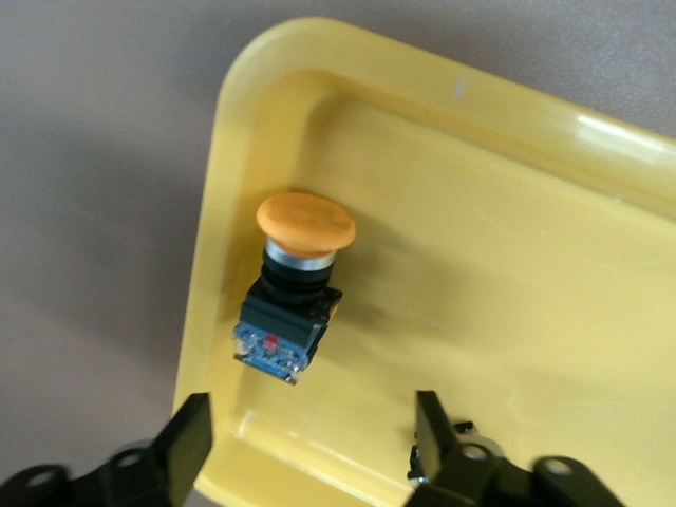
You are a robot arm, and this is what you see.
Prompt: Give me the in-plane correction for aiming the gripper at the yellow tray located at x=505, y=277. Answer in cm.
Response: right by 7.9, up by 5.0

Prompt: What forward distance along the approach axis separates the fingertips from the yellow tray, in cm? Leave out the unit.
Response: 1.0

